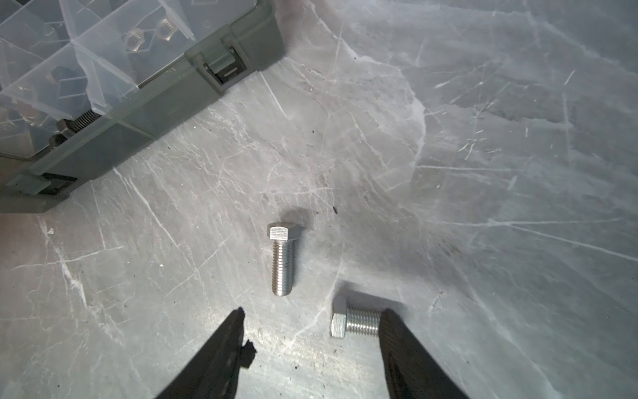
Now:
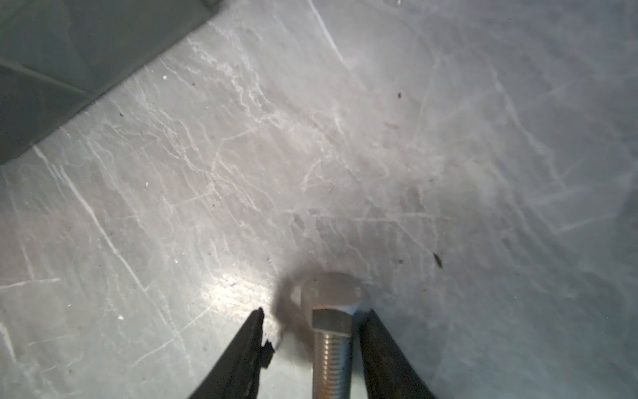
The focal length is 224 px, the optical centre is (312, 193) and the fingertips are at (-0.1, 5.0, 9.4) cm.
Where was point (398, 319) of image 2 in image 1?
[318, 243]
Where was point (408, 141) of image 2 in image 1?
[318, 152]
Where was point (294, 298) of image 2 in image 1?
[263, 239]
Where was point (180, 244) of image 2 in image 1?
[200, 217]
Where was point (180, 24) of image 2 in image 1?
[205, 101]
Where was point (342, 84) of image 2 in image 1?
[286, 127]
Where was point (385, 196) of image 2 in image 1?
[308, 180]
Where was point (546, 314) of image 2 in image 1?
[386, 231]
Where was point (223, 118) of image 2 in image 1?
[226, 146]
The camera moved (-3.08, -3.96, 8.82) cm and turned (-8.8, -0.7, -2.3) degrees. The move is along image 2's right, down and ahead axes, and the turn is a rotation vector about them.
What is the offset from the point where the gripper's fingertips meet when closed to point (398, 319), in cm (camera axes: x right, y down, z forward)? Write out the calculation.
Same point in image 1: (318, 243)
Lens distortion: small
With the camera's turn undone = (318, 243) rotated by (8.8, 0.7, 2.3) degrees = (319, 208)
Disparity in y = 208 - 319 = -111 px
Pixels from centre = 208 - 193 = 15 px
Depth = (focal length * move down - pixels from centre * move ahead) / disparity = (224 * (-3.96) - 15 * 8.82) / (-111) = (-887.04 - 132.3) / (-111) = -1019.34 / (-111) = 9.2 cm
Right of the camera: about 3.6 cm
Down from the camera: about 4.8 cm
Offset = (right, down, depth) - fingertips = (3.6, 4.8, 9.2) - (-0.1, 5.0, 9.4) = (3.7, -0.2, -0.2) cm
Between the fingers? maybe
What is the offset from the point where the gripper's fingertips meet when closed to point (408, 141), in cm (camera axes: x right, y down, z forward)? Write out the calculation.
Same point in image 1: (318, 152)
Lens distortion: small
With the camera's turn undone = (318, 152) rotated by (8.8, 0.7, 2.3) degrees = (323, 115)
Disparity in x = 323 - 408 = -85 px
Pixels from centre = 323 - 312 = 11 px
Depth = (focal length * move right - pixels from centre * move ahead) / disparity = (224 * (-3.08) - 11 * 8.82) / (-85) = (-689.92 - 97.02) / (-85) = -786.94 / (-85) = 9.3 cm
Right of the camera: about 4.0 cm
Down from the camera: about -2.0 cm
Offset = (right, down, depth) - fingertips = (4.0, -2.0, 9.3) - (-0.1, 5.0, 9.4) = (4.1, -7.0, -0.1) cm
Between the fingers? no
